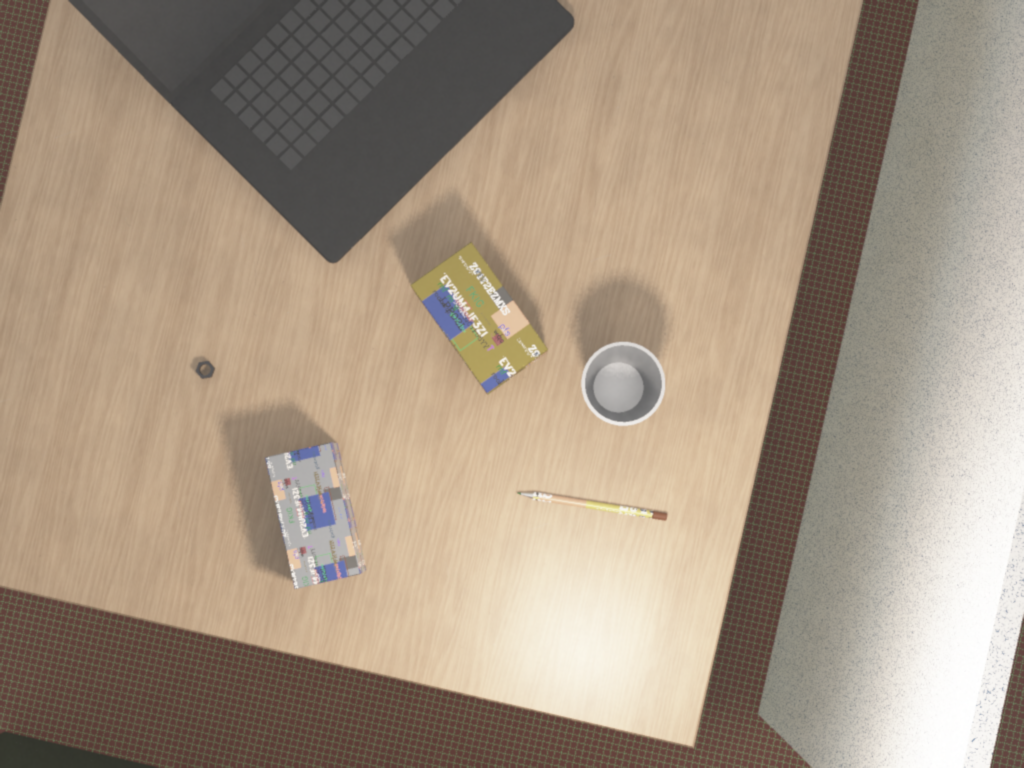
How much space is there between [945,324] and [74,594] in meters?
0.882

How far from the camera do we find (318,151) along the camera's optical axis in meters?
2.045

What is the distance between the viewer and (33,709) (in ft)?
8.826

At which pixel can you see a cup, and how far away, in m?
(623, 383), 2.044 m

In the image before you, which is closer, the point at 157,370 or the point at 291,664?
the point at 157,370

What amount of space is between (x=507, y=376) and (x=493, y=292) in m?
0.080

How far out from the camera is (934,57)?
2.488 m

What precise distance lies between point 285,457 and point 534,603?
284 millimetres

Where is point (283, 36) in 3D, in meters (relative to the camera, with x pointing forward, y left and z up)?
(2.049, 0.222, 0.338)

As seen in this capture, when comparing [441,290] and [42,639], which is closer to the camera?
[441,290]

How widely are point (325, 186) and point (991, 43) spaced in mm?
691

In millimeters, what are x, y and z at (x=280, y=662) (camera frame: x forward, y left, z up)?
(2693, 296, -356)

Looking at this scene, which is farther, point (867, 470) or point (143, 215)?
point (867, 470)

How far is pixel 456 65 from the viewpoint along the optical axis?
2.049 metres

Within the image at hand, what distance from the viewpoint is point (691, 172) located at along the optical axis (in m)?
2.057

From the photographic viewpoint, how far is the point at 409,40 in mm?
2050

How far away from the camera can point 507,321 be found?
1.985 m

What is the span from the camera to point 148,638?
2.694 metres
